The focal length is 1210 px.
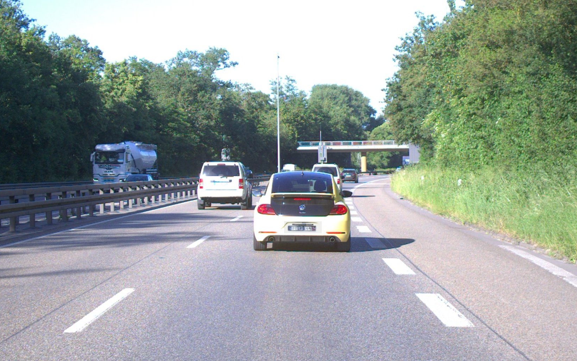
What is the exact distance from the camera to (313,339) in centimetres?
1077

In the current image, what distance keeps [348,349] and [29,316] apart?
3705 mm

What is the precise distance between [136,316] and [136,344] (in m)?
1.98

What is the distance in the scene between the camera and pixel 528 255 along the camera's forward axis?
70.1 ft

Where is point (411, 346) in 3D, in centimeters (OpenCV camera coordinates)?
(107, 143, 1047)

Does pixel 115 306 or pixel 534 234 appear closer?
pixel 115 306

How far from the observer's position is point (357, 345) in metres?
10.5

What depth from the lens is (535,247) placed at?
23878 mm

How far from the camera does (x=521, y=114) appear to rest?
46.0 m

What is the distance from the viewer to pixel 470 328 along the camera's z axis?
11706 millimetres

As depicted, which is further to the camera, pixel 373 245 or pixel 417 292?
pixel 373 245

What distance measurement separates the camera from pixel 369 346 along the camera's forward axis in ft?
34.3

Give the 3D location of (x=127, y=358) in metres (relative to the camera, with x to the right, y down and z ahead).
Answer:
(-1.30, 1.42, 9.70)

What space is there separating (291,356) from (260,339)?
3.25ft

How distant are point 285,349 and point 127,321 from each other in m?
2.28

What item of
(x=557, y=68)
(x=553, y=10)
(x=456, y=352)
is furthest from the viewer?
(x=553, y=10)

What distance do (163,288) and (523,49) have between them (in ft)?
92.4

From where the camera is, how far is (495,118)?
5137cm

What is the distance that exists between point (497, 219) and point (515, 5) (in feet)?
40.7

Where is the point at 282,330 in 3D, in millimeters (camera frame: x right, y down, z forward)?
(-55, 1396, 11356)

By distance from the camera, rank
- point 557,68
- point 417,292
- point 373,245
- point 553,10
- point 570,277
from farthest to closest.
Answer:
point 553,10 → point 557,68 → point 373,245 → point 570,277 → point 417,292

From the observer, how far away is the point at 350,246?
2111 centimetres

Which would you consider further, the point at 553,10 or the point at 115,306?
the point at 553,10
